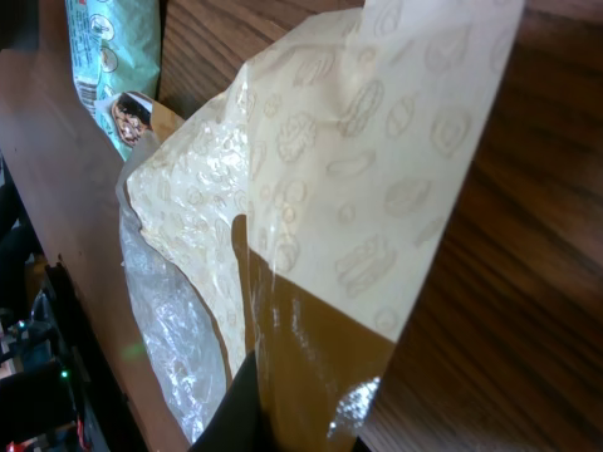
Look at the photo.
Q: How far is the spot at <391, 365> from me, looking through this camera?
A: ~135 mm
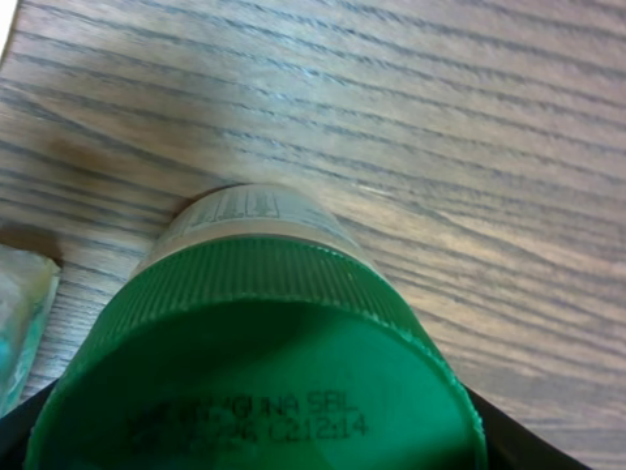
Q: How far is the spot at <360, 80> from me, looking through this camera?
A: ~136 mm
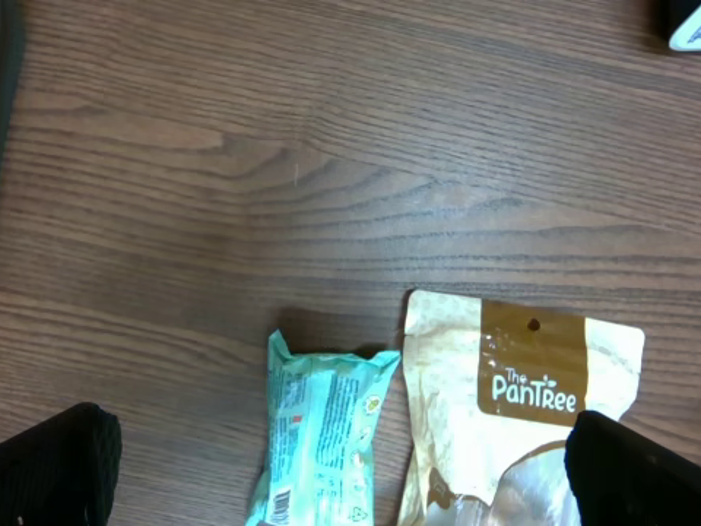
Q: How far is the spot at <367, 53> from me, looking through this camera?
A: ~286 mm
